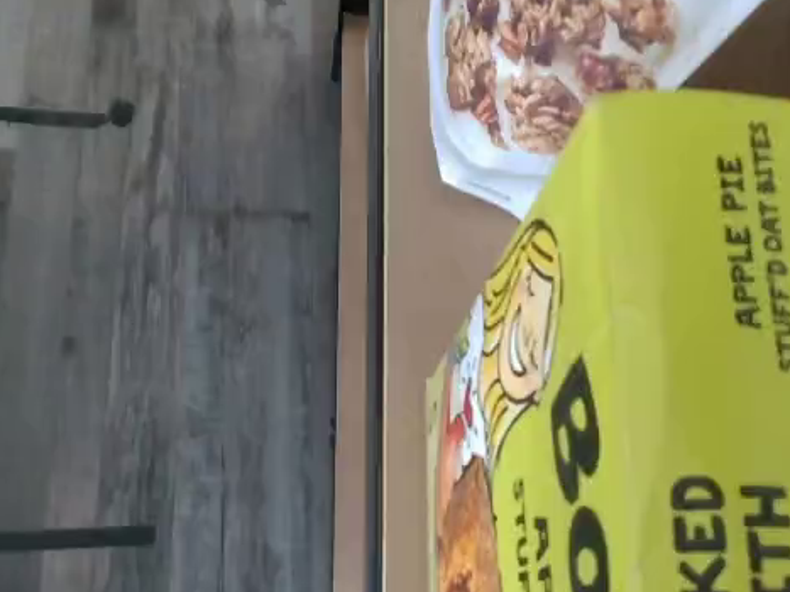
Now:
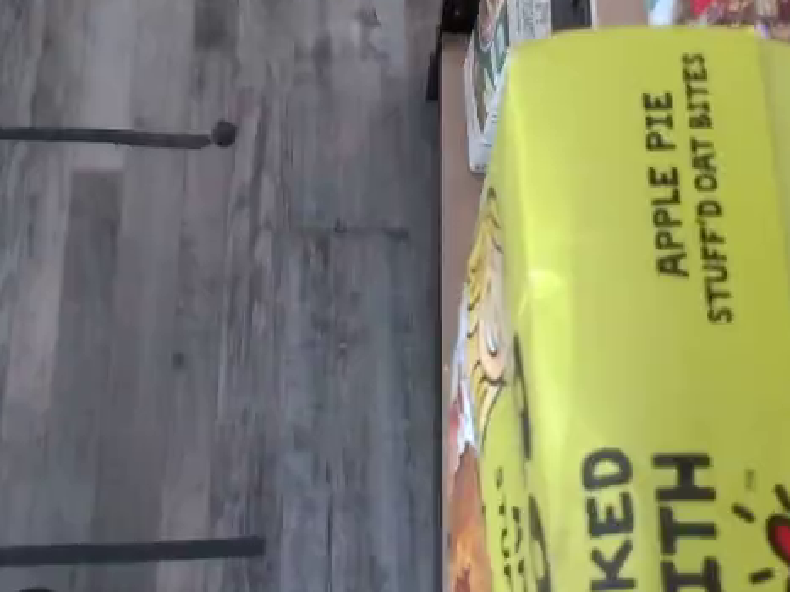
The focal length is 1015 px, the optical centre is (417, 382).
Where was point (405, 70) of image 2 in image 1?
[309, 50]
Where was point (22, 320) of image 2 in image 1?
out of view
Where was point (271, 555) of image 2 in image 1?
[162, 544]
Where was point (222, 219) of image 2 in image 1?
[117, 200]
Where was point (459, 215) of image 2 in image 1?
[357, 199]
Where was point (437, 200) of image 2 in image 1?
[340, 183]
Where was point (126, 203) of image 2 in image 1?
[17, 183]
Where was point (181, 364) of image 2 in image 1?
[72, 348]
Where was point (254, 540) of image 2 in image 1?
[145, 528]
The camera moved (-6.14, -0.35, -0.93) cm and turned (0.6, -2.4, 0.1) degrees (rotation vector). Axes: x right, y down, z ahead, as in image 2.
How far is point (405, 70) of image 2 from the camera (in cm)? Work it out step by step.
Match in image 1: (309, 50)
Lens distortion: small
Corrected for the turn = (309, 50) rotated by (-0.6, 2.4, -0.1) degrees = (352, 63)
Shift in x = 352 - 405 = -53 px
Pixels from centre = 352 - 417 = -65 px
Depth = (focal length * move right - pixels from centre * move ahead) / shift = (1015 * (-6.14) - (-65) * (-0.93)) / (-53) = (-6232.1 - 60.45) / (-53) = -6292.55 / (-53) = 118.7 cm
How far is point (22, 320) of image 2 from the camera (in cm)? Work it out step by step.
Match in image 1: out of view, so can't triangulate
Depth: about 107.2 cm
